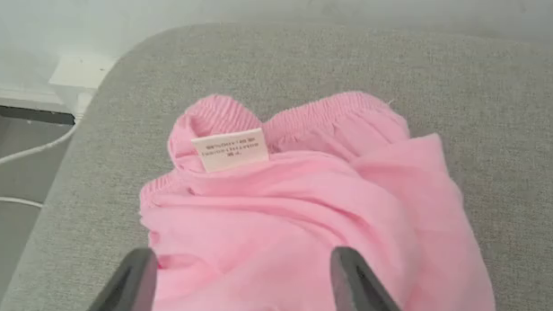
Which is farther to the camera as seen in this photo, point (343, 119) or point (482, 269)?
point (343, 119)

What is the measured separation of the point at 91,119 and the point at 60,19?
0.313 meters

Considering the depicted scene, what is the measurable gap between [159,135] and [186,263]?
0.140 meters

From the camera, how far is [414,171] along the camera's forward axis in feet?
0.677

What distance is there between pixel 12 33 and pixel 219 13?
0.333 metres

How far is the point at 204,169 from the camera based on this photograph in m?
0.189

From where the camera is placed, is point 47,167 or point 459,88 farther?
point 47,167

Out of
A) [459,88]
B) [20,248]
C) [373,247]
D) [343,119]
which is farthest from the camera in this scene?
[20,248]

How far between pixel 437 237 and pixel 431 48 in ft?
0.590

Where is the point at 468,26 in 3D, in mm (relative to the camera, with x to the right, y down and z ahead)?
(187, -124, 456)

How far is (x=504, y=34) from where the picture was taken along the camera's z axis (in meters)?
0.453

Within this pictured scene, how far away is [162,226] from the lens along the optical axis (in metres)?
0.204

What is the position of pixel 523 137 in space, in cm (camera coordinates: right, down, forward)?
(14.6, -1.0, 26.7)

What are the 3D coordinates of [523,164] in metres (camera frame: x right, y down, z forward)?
(0.141, 0.006, 0.255)

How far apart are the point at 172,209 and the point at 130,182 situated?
0.101m

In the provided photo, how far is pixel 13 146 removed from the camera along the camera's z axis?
82.1 centimetres

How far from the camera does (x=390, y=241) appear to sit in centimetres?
15.5

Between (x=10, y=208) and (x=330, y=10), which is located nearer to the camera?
(x=330, y=10)

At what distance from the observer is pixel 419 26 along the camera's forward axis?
469mm

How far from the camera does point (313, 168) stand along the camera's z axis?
18.0 centimetres

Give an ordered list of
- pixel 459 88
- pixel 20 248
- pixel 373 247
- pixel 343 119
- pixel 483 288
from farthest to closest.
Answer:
pixel 20 248 > pixel 459 88 > pixel 343 119 > pixel 483 288 > pixel 373 247

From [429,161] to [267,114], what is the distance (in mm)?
123

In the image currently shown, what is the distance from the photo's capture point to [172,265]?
194 millimetres
